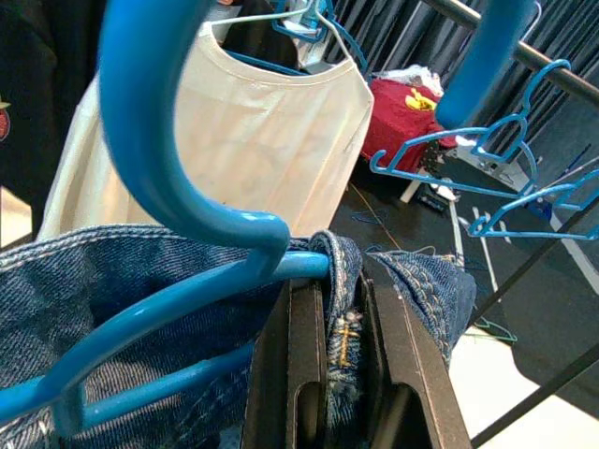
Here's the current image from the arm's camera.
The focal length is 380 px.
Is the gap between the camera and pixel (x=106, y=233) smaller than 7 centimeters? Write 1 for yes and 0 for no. 0
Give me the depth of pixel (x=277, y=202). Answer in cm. 56.3 centimeters
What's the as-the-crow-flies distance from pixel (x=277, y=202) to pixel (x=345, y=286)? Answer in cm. 48.3 centimeters
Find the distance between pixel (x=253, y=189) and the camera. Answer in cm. 53.0 centimeters
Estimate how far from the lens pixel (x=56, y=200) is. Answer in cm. 40.4 centimeters
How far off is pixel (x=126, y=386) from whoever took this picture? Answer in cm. 11.5 centimeters
